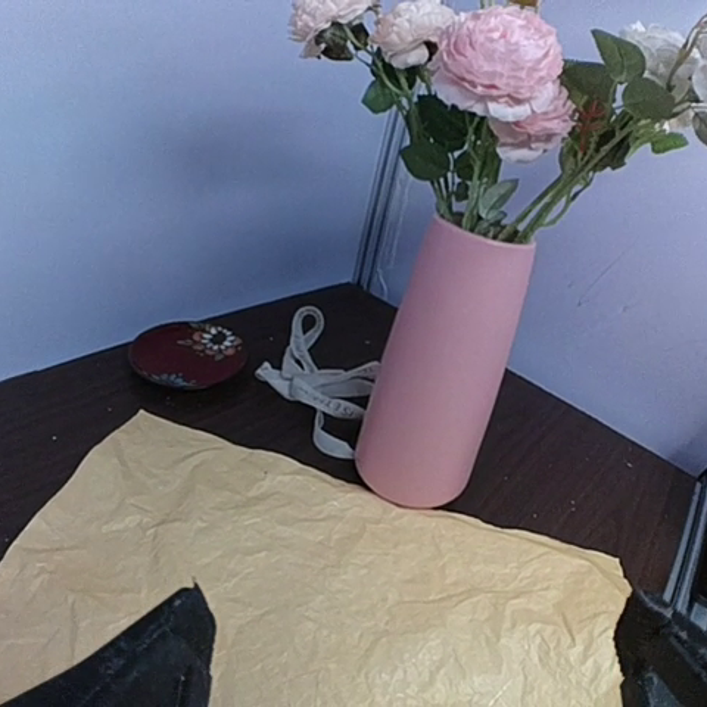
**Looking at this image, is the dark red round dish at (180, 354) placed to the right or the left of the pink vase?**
Left

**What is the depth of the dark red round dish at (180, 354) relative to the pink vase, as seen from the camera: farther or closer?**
Farther

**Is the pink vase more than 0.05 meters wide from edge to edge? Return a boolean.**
True

